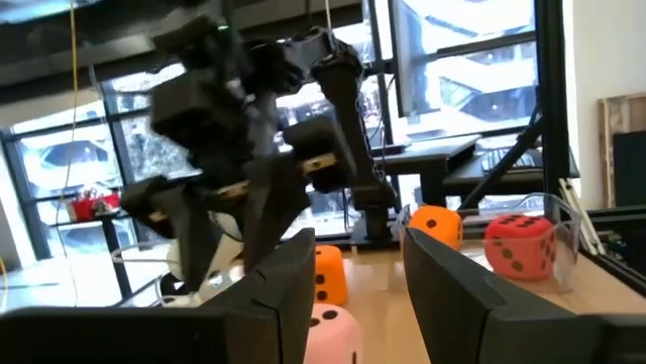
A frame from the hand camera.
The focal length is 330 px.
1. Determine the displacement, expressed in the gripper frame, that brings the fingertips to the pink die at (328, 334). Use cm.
left: 0.8cm, down: 18.6cm, forward: 15.0cm
